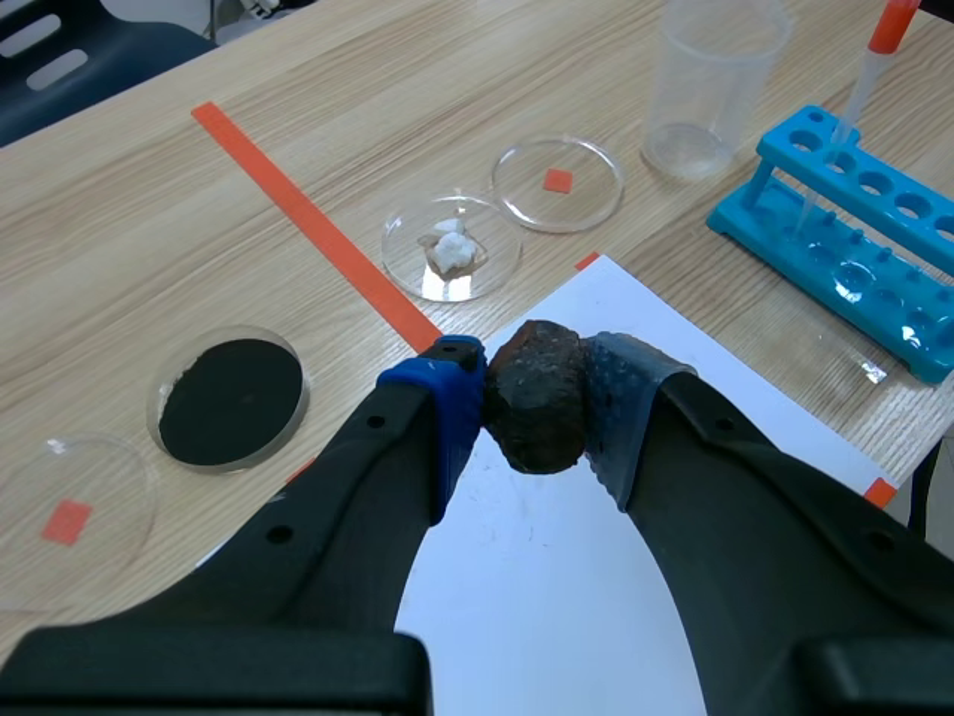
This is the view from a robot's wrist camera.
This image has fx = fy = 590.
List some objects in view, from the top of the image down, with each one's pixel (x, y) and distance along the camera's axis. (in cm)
dark blue chair: [122, 55]; 98.5 cm
clear plastic cup: [716, 58]; 34.9 cm
plastic dropper: [857, 100]; 30.3 cm
clear petri dish: [558, 184]; 42.1 cm
clear petri dish: [409, 239]; 39.5 cm
white chunk: [453, 249]; 37.4 cm
blue test tube rack: [883, 294]; 35.3 cm
clear petri dish: [228, 399]; 33.2 cm
clear petri dish: [73, 516]; 30.3 cm
white paper sheet: [531, 595]; 28.2 cm

